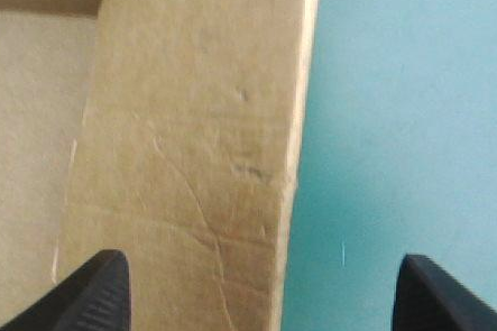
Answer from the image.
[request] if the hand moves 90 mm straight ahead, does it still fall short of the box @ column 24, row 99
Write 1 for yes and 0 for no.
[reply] 1
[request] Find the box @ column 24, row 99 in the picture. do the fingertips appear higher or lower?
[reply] lower
